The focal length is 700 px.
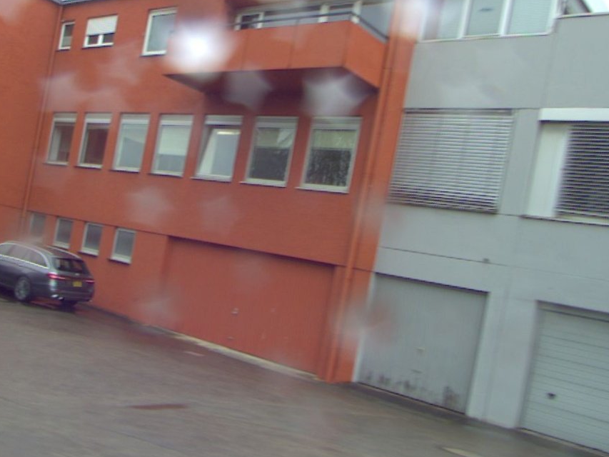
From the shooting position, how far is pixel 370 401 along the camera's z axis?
1477cm

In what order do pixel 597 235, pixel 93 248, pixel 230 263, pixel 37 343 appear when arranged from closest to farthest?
pixel 37 343 → pixel 597 235 → pixel 230 263 → pixel 93 248

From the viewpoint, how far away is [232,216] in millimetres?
18095

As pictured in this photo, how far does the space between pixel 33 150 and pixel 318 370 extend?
13.2 metres

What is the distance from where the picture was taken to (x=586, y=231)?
14317 millimetres

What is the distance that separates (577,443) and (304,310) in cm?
608

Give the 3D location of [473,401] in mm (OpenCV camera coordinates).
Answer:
(3355, 3383, 14865)

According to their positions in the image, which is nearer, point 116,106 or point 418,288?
point 418,288

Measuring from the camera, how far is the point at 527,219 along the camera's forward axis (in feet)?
49.0

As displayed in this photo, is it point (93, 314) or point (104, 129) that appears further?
point (104, 129)

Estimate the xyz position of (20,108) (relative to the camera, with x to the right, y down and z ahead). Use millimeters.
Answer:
(-9504, -3912, 22660)

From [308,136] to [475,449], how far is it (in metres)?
8.96

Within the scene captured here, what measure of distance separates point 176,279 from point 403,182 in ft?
22.0

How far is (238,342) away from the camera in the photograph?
17.6m

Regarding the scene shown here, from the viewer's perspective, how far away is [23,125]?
22.8 m

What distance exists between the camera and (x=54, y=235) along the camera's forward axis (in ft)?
73.1

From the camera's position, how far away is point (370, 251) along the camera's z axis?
53.6 ft

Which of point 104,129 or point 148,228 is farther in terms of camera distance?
point 104,129

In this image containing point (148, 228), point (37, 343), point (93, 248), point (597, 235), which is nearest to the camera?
point (37, 343)

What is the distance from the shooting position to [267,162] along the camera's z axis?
25.1 meters

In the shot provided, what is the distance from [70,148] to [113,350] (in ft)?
47.9

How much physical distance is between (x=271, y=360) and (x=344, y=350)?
2073mm

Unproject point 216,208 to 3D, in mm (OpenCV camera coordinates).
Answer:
(-2334, -520, 18467)
